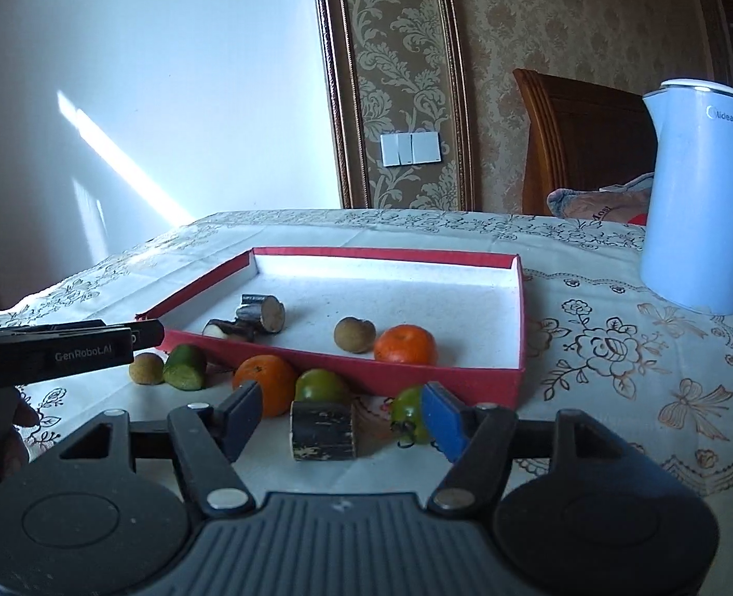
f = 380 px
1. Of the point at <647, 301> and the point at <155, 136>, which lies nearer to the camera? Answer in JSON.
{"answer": "point at <647, 301>"}
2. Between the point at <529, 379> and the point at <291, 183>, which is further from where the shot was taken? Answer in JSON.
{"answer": "point at <291, 183>"}
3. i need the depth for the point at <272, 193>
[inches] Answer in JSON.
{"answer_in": 40.1}
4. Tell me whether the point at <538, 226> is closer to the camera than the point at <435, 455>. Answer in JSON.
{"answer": false}
